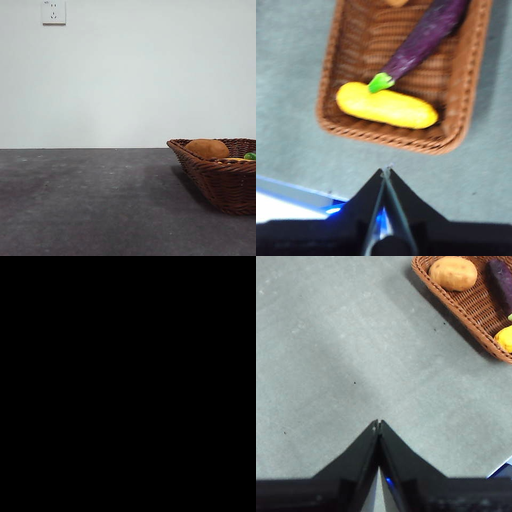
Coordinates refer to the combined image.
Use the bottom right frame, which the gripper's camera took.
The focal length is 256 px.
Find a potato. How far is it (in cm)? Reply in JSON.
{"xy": [454, 273], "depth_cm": 49.2}
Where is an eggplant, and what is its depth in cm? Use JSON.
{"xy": [505, 289], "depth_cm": 48.7}
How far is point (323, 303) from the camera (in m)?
0.551
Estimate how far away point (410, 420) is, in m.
0.441
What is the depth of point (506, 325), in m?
0.496
